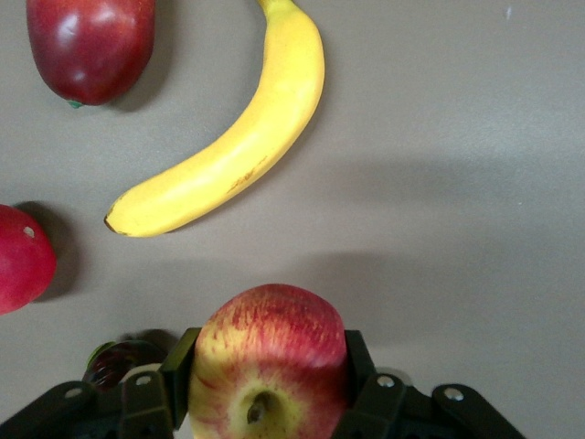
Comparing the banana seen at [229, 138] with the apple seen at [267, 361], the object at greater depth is the banana.
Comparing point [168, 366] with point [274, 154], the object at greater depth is point [274, 154].
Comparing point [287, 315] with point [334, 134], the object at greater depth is point [334, 134].
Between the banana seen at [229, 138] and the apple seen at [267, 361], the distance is 13 centimeters.
